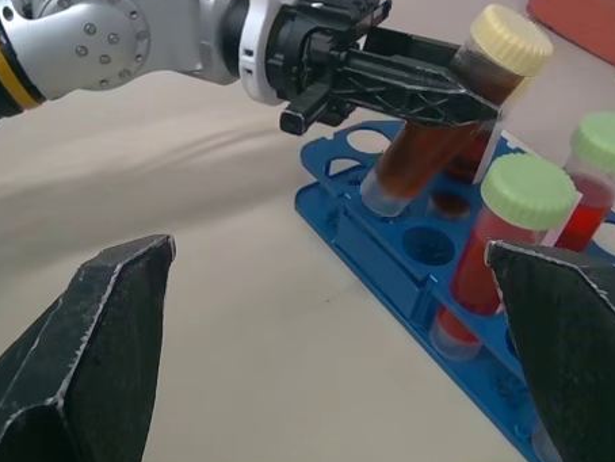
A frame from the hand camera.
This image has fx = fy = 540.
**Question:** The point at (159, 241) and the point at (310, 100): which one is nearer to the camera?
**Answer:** Closer: the point at (159, 241)

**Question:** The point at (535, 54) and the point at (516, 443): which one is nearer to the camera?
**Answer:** Closer: the point at (535, 54)

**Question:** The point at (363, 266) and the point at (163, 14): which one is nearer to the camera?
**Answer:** Closer: the point at (163, 14)

